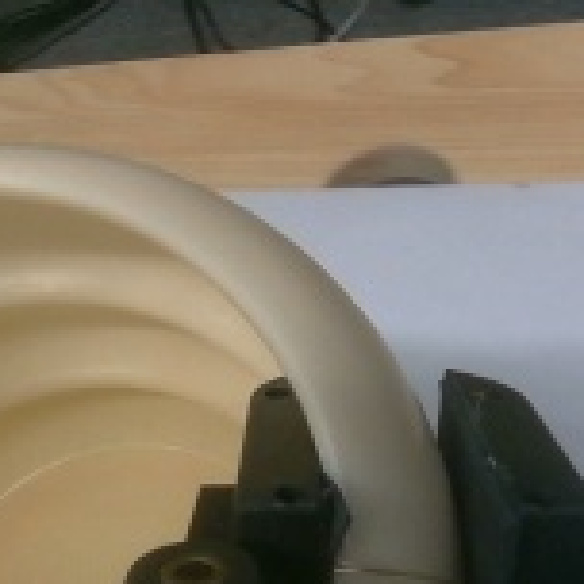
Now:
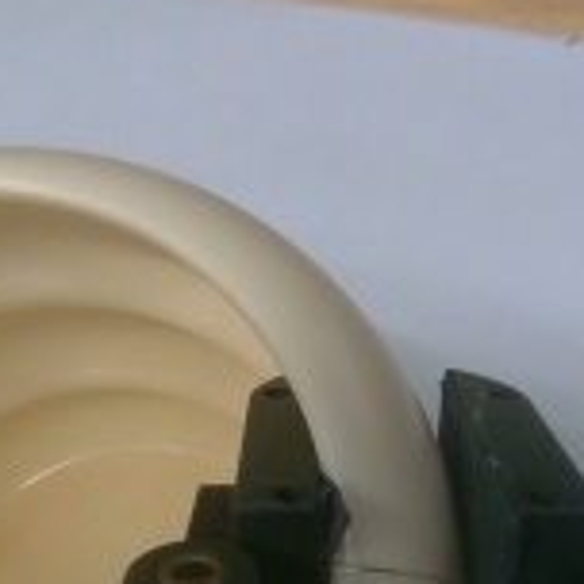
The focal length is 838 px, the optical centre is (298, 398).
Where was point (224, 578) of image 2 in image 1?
on the gripper
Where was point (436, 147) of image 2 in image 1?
out of view
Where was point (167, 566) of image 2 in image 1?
on the gripper
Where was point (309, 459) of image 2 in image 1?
on the gripper
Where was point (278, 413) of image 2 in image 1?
on the gripper
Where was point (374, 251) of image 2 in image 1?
out of view
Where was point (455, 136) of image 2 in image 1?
out of view
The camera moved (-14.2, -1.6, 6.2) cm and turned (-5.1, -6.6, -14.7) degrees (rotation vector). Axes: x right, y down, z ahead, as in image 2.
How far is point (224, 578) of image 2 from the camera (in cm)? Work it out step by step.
Same point in image 1: it moves with the camera, so can't triangulate
Estimated depth ≈ 7.0 cm
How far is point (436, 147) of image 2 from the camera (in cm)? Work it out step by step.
Same point in image 1: out of view, so can't triangulate
Estimated depth ≈ 25.6 cm
